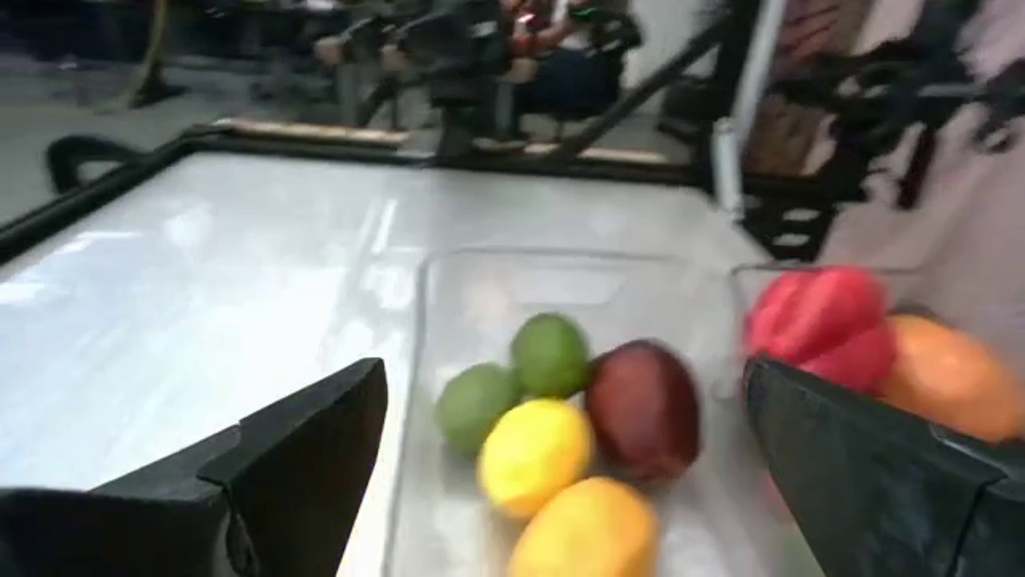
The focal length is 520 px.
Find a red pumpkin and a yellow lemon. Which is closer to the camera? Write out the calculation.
Red pumpkin: pixel (817, 319), depth ≈ 26.9 cm
Yellow lemon: pixel (535, 451), depth ≈ 23.9 cm
Compare the depths: 23.9 < 26.9
Answer: yellow lemon
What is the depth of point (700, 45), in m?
0.68
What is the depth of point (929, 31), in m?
0.68
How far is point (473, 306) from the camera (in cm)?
30.4
